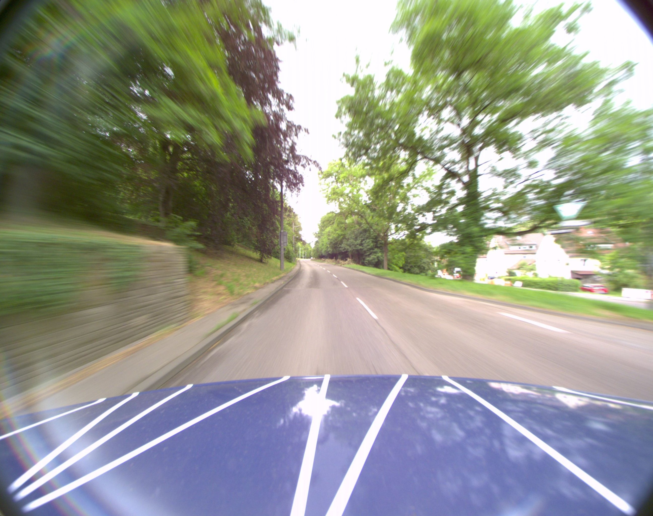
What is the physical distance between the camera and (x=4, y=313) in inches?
93.7

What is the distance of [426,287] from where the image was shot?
425 inches

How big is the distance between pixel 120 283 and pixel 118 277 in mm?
154

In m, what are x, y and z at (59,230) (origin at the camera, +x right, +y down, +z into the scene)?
(-5.02, -0.57, 4.29)

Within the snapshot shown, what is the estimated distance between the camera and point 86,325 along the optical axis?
3.26 meters

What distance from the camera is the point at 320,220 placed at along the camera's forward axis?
4618 centimetres

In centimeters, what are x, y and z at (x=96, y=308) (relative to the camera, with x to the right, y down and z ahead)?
(-344, 71, 341)

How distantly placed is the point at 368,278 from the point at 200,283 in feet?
39.5

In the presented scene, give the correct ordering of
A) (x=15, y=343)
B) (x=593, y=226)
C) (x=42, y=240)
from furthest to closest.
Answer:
(x=593, y=226), (x=42, y=240), (x=15, y=343)

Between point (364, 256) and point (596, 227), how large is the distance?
30.3 meters

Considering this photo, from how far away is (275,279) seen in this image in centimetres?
1610

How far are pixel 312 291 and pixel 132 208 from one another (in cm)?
769

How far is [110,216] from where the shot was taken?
5.62 metres

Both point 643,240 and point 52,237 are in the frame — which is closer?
point 52,237

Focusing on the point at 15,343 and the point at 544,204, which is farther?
the point at 544,204

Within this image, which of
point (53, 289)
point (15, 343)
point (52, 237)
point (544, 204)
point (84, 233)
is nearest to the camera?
point (15, 343)

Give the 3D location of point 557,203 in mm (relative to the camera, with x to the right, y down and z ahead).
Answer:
(10922, -2692, 10881)

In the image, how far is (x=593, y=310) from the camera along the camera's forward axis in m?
6.97

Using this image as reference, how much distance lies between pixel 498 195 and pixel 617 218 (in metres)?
5.75

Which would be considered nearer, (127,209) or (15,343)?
(15,343)

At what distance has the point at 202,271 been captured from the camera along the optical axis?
398 inches

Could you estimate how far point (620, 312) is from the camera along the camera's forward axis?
22.5 ft

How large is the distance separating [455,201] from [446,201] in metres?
0.84
